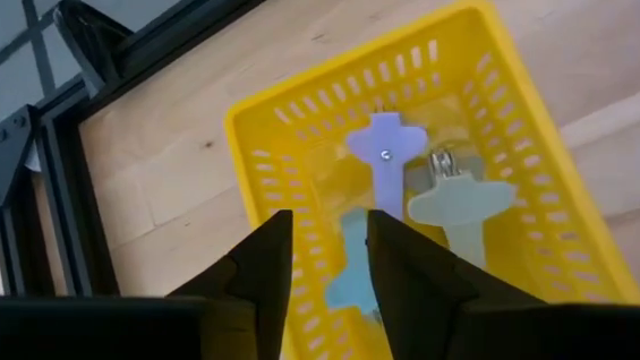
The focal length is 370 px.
Prompt: How deep is the yellow basket at x=438, y=73 relative to the fingertips, in the gripper's pointing direction? Reply in plain English.
Response: Something like 7.3 centimeters.

Prompt: Where does the yellow basket at x=438, y=73 sit laterally compared with the fingertips? Reply in plain English.
Response: 5.5 centimeters right.

Prompt: Up or down, and how much, to bring the fingers in line with the yellow basket at x=438, y=73 in the wrist camera picture? Reply in plain English.
Response: That's 3.7 centimeters up, gripper frame.

